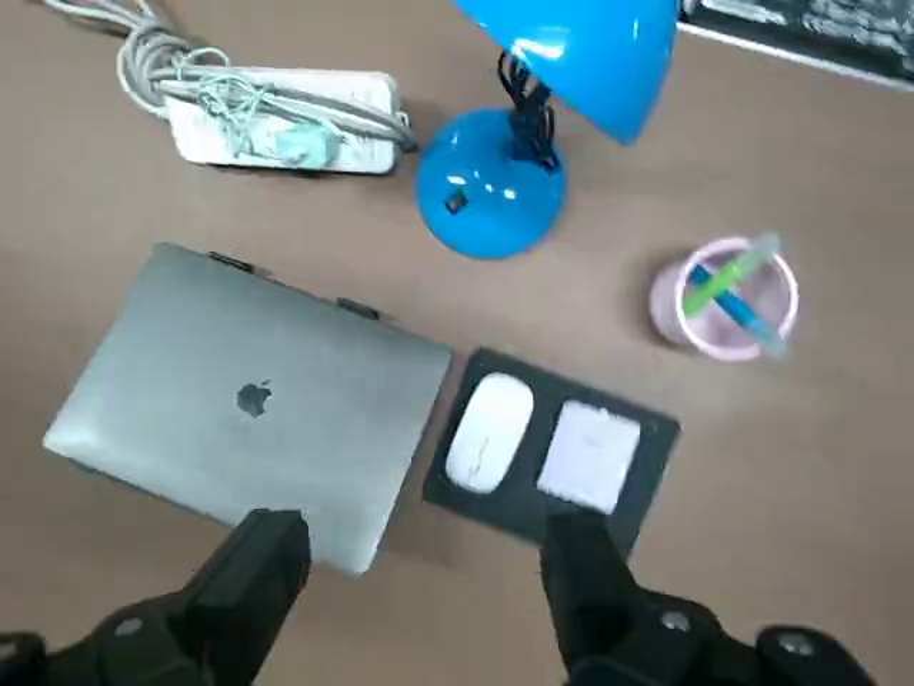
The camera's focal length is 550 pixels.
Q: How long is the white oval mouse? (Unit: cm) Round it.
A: 11 centimetres
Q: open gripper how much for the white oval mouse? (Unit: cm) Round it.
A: 6 centimetres
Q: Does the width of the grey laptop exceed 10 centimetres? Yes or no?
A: Yes
